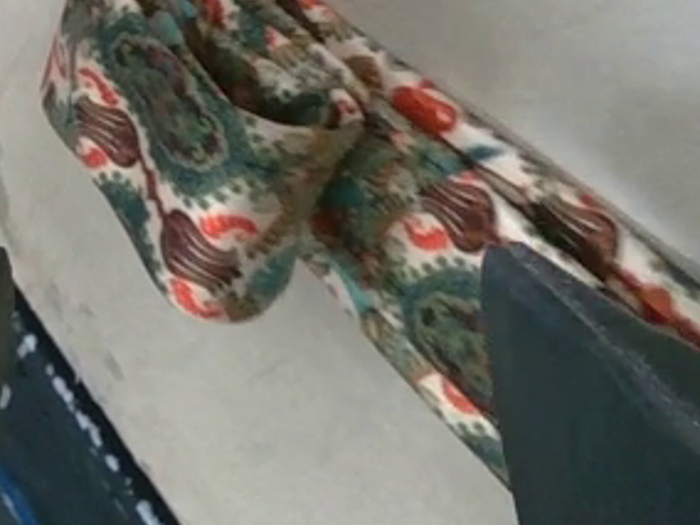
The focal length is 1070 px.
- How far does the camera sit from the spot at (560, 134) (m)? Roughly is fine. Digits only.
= 0.18
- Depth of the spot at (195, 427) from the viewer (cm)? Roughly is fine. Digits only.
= 28
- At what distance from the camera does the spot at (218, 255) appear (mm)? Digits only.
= 182
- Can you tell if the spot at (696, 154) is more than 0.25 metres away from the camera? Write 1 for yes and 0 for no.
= 0
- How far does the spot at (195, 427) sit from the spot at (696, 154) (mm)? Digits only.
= 159
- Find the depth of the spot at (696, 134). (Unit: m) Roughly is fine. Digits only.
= 0.16
